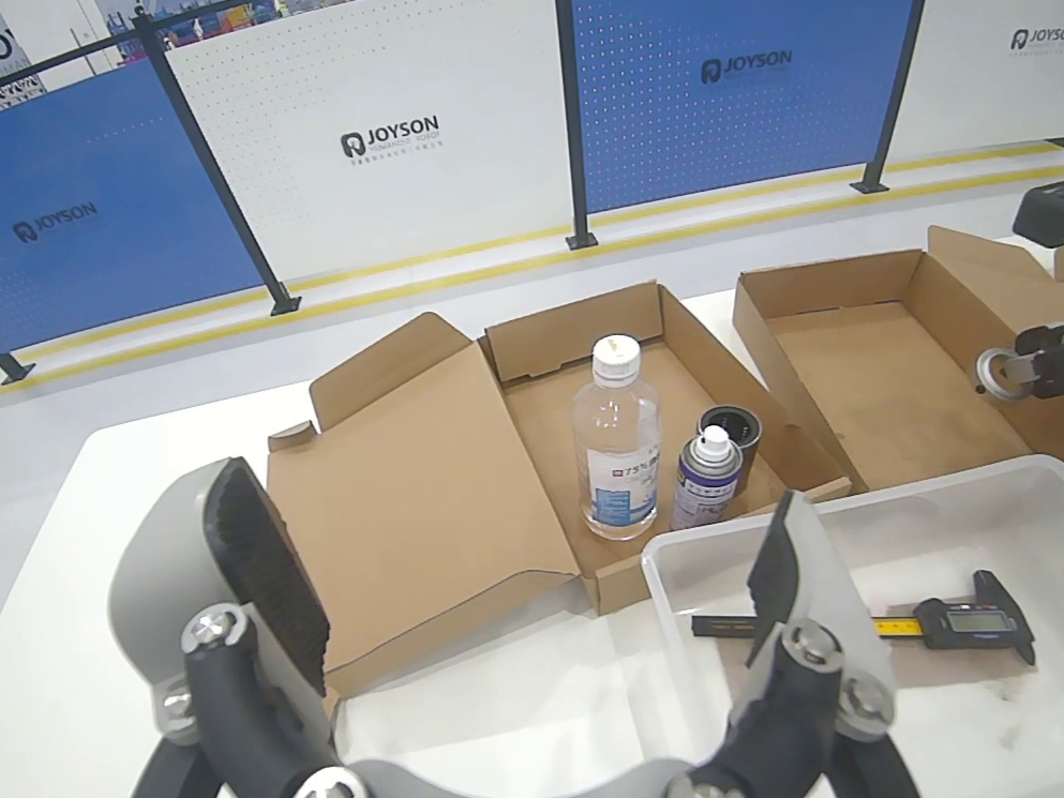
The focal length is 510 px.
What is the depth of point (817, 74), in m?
2.079
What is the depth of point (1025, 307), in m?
0.495
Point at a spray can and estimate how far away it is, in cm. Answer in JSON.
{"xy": [709, 479], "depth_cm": 36.6}
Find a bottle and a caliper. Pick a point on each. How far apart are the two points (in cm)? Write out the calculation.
Bottle: pixel (617, 457), depth ≈ 37.0 cm
Caliper: pixel (968, 621), depth ≈ 34.5 cm
Offset in the image plane ≈ 27.1 cm
Depth offset = 37.0 − 34.5 = 2.5 cm
Total distance = √(offset in the image plane² + depth offset²) = √(27.1² + 2.5²) = 27.2 cm
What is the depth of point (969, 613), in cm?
34.8
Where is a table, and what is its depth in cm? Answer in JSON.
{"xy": [58, 574], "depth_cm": 51.8}
